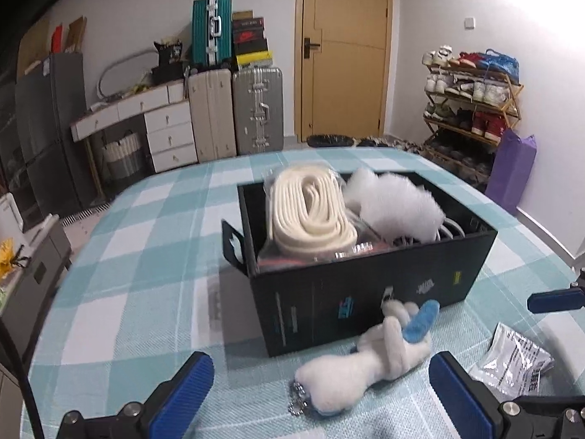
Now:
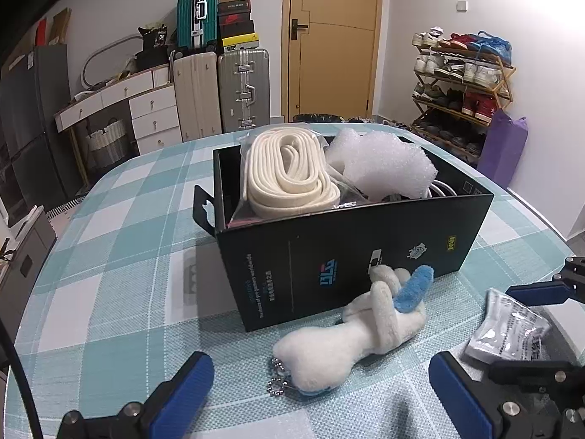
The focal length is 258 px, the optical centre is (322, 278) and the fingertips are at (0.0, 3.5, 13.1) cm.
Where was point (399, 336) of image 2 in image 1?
[407, 364]
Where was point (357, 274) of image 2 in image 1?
[370, 307]
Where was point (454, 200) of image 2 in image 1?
[460, 242]
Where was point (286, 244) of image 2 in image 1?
[310, 285]
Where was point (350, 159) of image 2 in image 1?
[367, 202]
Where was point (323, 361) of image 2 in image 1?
[339, 386]
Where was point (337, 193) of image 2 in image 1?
[354, 234]
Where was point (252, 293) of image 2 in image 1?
[278, 326]
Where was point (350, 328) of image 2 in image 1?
[363, 356]
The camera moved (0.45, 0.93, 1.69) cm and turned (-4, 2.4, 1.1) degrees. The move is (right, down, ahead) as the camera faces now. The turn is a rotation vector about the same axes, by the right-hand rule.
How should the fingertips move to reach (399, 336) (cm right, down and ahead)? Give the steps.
Same point in image 1: (407, 364)
Lens distortion: small
Corrected for the turn = (407, 364) rotated by (4, -2.4, -1.1) degrees = (395, 342)
Parallax in y = 342 - 336 = 6 px, too small to triangulate
Depth by eye ~ 12.9 cm
Right of the camera ~ 4.0 cm
Down from the camera ~ 3.0 cm
Offset = (right, down, depth) - fingertips = (4.0, 3.0, 12.9) - (0.0, 3.5, 13.1) = (4.0, -0.5, -0.2) cm
Between the fingers? maybe
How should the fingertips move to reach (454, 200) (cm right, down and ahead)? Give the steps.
Same point in image 1: (460, 242)
Lens distortion: too large to triangulate
Depth by eye ~ 13.2 cm
Right of the camera ~ 7.7 cm
Down from the camera ~ -4.6 cm
Offset = (right, down, depth) - fingertips = (7.7, -4.6, 13.2) - (0.0, 3.5, 13.1) = (7.7, -8.1, 0.1) cm
Between the fingers? no
